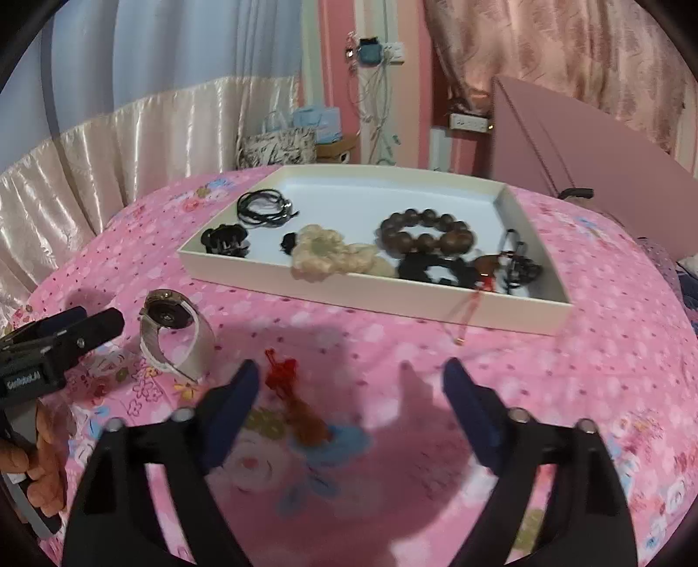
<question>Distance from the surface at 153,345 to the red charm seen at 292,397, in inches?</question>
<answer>4.7 in</answer>
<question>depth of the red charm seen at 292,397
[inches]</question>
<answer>5.5 in</answer>
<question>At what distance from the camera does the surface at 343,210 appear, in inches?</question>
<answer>12.4 in</answer>
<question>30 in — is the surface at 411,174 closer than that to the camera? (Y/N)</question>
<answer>Y</answer>
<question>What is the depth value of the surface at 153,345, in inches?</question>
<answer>6.3 in</answer>
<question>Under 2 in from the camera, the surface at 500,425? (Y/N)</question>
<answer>N</answer>
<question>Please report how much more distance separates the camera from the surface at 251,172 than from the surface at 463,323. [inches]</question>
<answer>10.9 in</answer>
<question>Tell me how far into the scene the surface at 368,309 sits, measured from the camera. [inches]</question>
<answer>7.5 in</answer>
